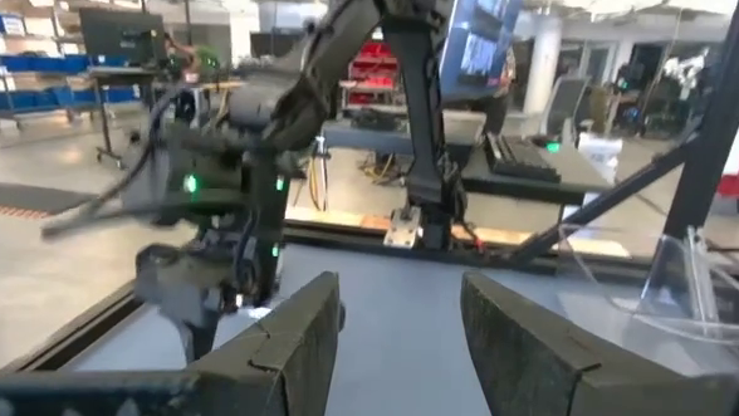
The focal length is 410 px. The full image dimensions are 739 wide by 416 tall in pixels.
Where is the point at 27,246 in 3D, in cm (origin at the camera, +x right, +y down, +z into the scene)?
(-205.1, 23.3, 237.9)

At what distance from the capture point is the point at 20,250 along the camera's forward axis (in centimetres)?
232.4

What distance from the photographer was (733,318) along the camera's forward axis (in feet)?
1.42

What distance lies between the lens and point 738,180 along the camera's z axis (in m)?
3.27

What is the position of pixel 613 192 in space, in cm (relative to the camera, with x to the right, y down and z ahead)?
(35.8, -2.2, 59.7)

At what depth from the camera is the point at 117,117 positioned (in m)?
4.64

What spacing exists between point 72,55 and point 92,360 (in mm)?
5099

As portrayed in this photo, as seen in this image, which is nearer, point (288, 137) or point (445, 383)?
point (288, 137)

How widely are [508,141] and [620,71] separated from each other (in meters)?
3.78

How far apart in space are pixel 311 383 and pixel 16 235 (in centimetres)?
330.3

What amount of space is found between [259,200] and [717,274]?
52.2cm

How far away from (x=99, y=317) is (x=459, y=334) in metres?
0.42

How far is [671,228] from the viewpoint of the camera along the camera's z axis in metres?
0.60

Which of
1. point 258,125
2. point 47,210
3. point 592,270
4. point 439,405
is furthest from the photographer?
point 47,210

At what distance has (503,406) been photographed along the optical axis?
0.263 feet

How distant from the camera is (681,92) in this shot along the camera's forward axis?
408.1 centimetres

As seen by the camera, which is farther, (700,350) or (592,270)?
(592,270)

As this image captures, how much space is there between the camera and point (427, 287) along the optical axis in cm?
59.1

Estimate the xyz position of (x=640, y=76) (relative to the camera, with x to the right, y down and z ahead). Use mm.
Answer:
(2725, -1327, 4120)

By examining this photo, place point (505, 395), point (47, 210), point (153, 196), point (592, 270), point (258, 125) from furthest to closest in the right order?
point (47, 210), point (592, 270), point (258, 125), point (153, 196), point (505, 395)

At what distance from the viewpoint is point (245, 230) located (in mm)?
320

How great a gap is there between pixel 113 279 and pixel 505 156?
6.795ft

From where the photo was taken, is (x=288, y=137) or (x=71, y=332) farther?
(x=71, y=332)
